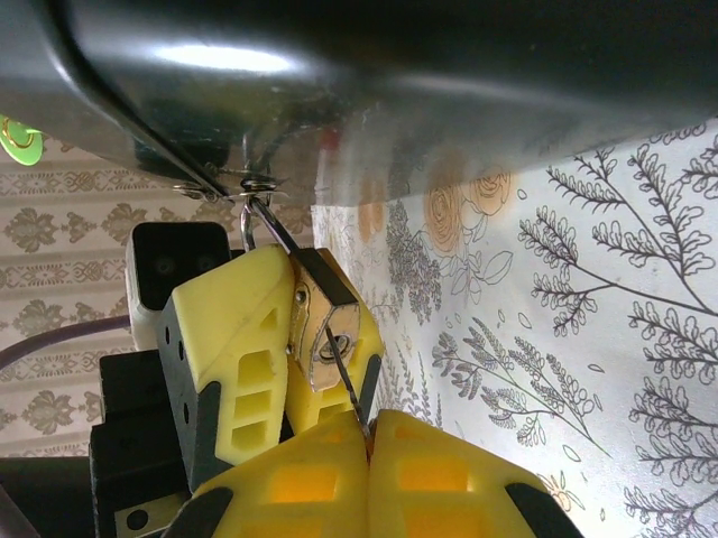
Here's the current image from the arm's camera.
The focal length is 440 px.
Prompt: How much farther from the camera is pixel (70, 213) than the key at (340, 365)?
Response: 56.4 cm.

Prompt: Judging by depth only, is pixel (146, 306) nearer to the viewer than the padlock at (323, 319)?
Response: Nope.

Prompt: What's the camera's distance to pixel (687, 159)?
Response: 7.5 cm.

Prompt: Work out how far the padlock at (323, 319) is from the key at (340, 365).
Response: 1.8 cm.

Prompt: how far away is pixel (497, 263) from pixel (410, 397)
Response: 13.4 cm.

